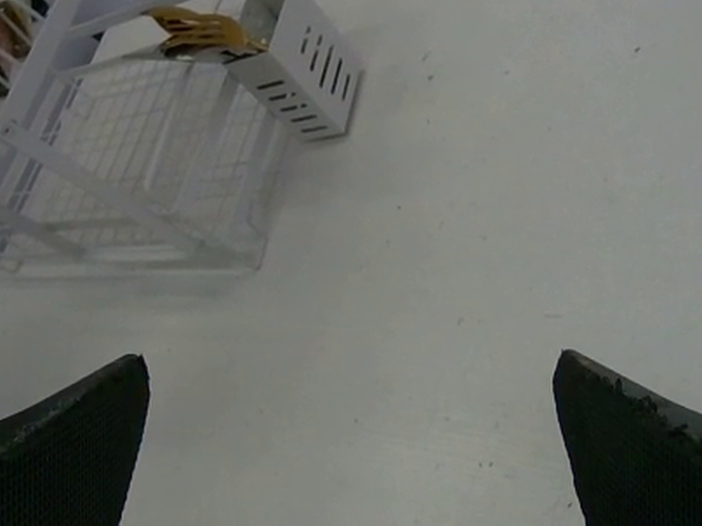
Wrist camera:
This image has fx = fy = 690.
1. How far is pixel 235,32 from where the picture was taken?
48.7 cm
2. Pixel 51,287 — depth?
76.5 cm
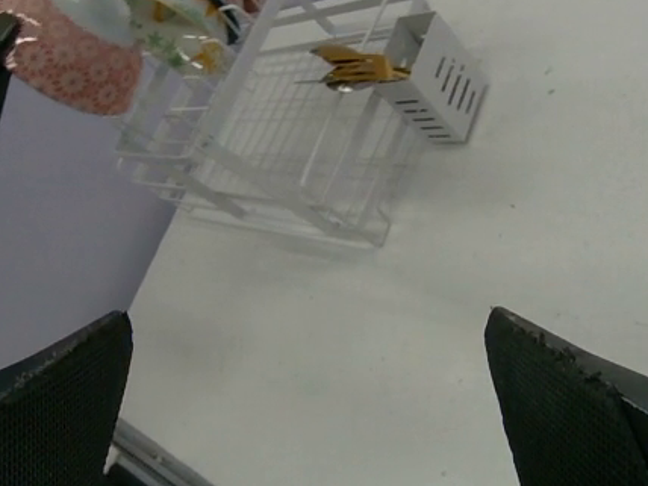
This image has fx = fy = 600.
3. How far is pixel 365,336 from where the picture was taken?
60.3 cm
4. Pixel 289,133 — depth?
84.1 cm
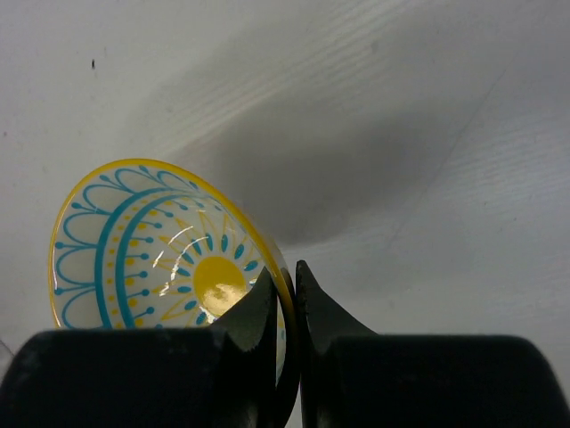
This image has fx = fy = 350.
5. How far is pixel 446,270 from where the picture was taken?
18.2 cm
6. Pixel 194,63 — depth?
17.6 cm
